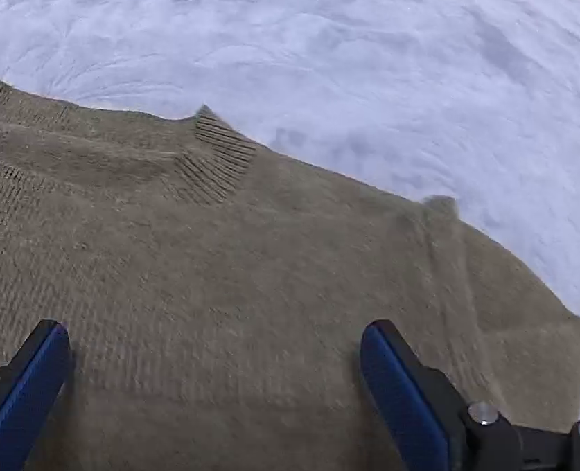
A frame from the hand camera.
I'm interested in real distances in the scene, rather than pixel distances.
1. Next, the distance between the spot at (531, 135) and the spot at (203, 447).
Approximately 220 millimeters.
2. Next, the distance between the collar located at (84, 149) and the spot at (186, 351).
Approximately 100 millimeters.
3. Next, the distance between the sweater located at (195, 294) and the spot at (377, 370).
Approximately 68 millimeters.
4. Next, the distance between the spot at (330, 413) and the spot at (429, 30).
Approximately 228 millimeters.
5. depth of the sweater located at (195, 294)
That's 143 millimeters.
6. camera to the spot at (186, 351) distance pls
Approximately 130 millimeters.
